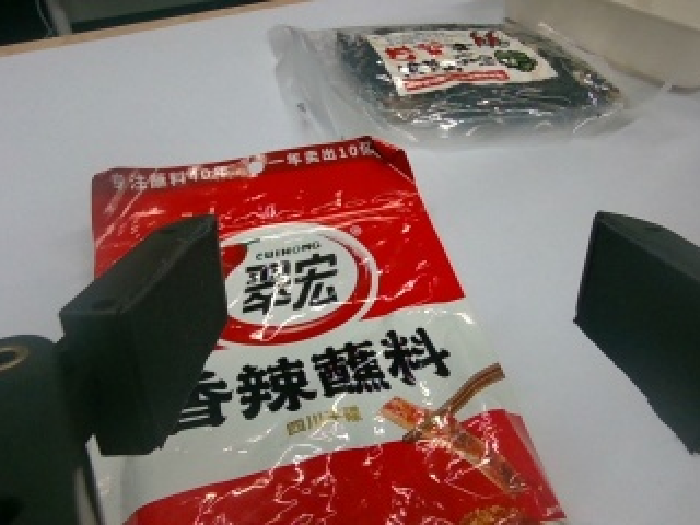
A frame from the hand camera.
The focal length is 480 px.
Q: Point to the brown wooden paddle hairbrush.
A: There isn't a brown wooden paddle hairbrush in this view.
